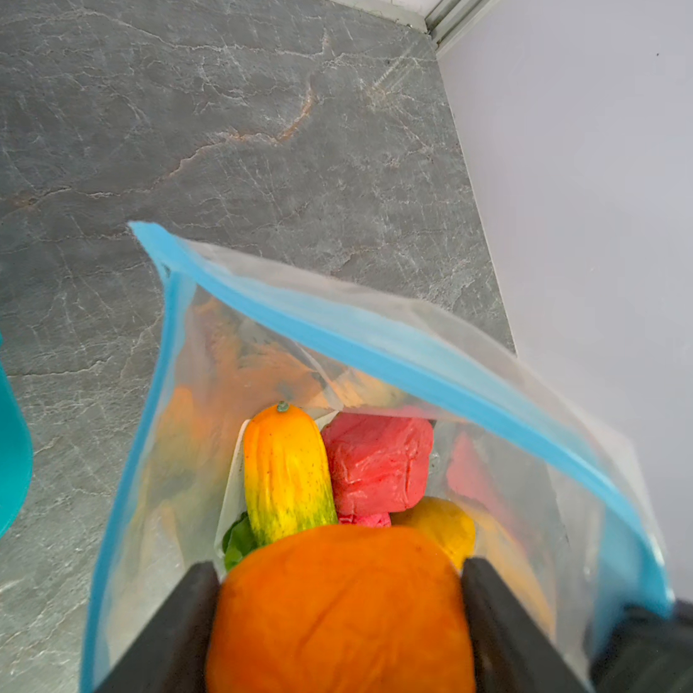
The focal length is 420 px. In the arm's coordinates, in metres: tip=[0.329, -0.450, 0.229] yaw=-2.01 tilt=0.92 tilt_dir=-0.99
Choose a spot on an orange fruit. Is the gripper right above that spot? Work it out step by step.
Orange fruit: pixel (340, 634)
Spot straight below the gripper: (327, 592)
Gap right in the image: about -0.009 m, after correcting for the viewing angle (in raw pixels, the point is right of the landing spot)
Gap up in the image: about -0.003 m
Image right, in the arm's axes = (cos(yaw), sin(yaw)) = (cos(-2.01), sin(-2.01)) = (-0.425, -0.905)
Image up, in the arm's axes = (-sin(yaw), cos(yaw)) = (0.905, -0.425)
Move = gap right * image right + gap up * image up = -0.009 * (-0.425, -0.905) + (-0.003) * (0.905, -0.425) = (0.001, 0.009) m
New position = tip + move = (0.329, -0.450) + (0.001, 0.009) = (0.330, -0.441) m
Distance to move = sqrt(0.001^2 + 0.009^2) = 0.009 m
Lined up (within 0.02 m)? 0.009 < 0.02, so yes
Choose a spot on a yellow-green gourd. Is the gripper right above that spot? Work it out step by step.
Yellow-green gourd: pixel (286, 476)
Spot straight below the gripper: (327, 592)
Gap right in the image: about 0.050 m, after correcting for the viewing angle (in raw pixels, the point is left of the landing spot)
Gap up in the image: about 0.023 m
Image right, in the arm's axes = (cos(yaw), sin(yaw)) = (cos(-2.01), sin(-2.01)) = (-0.425, -0.905)
Image up, in the arm's axes = (-sin(yaw), cos(yaw)) = (0.905, -0.425)
Move = gap right * image right + gap up * image up = 0.050 * (-0.425, -0.905) + 0.023 * (0.905, -0.425) = (0.000, -0.055) m
New position = tip + move = (0.329, -0.450) + (0.000, -0.055) = (0.329, -0.505) m
Distance to move = sqrt(0.000^2 + (-0.055)^2) = 0.055 m
Lined up (within 0.02 m)? 0.055 >= 0.02, so no
